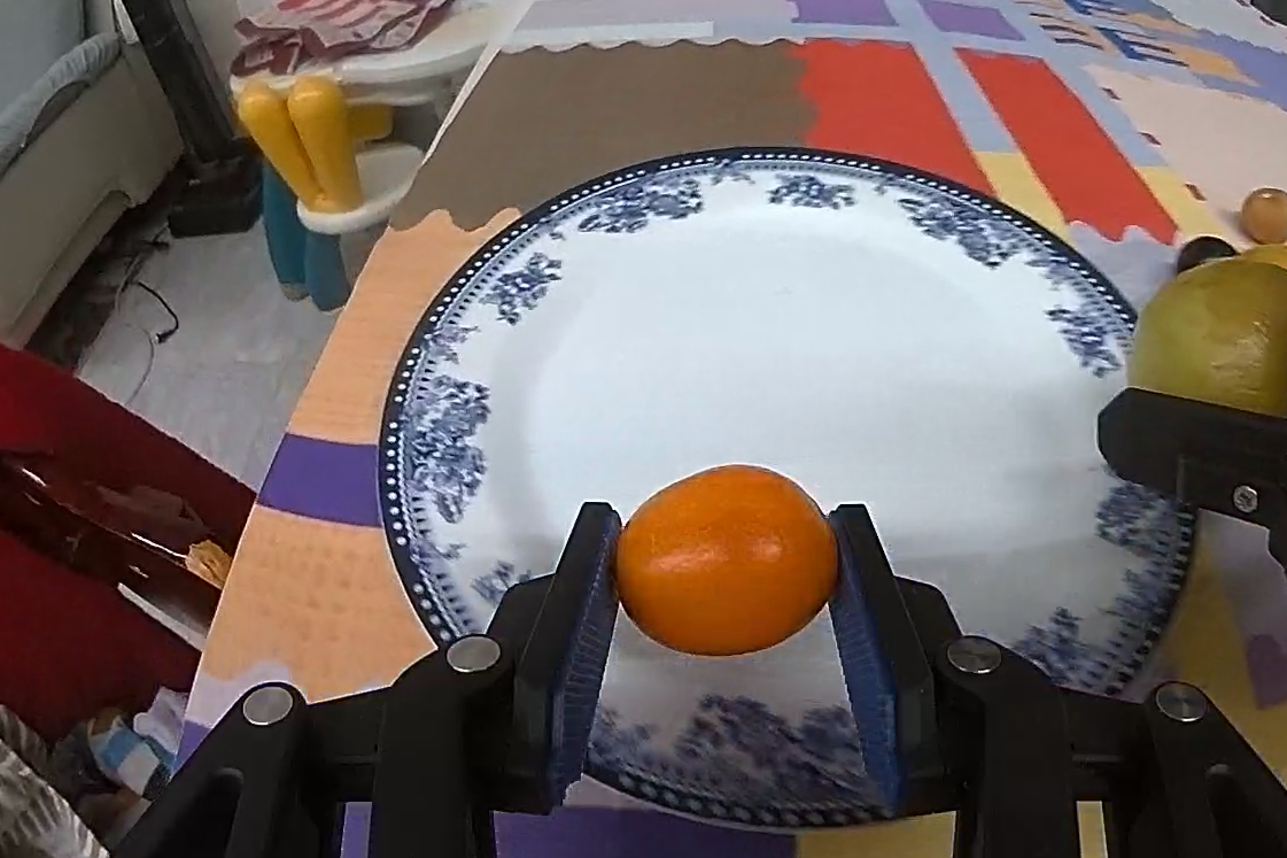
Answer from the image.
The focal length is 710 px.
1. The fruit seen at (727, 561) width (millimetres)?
approximately 34 mm
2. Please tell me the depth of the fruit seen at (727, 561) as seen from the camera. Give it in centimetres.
approximately 9.7 cm
